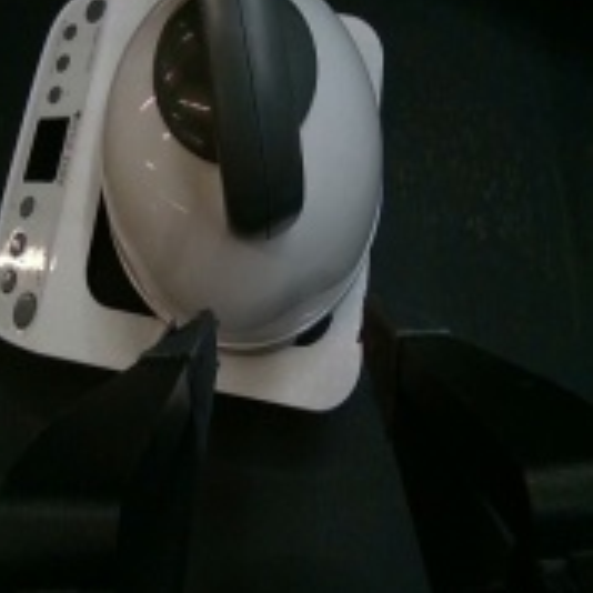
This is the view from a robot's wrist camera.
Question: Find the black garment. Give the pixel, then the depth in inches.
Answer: I don't see a black garment.

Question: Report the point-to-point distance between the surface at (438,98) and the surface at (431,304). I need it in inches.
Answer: 3.6 inches

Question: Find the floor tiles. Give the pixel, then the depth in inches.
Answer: I can't spot any floor tiles.

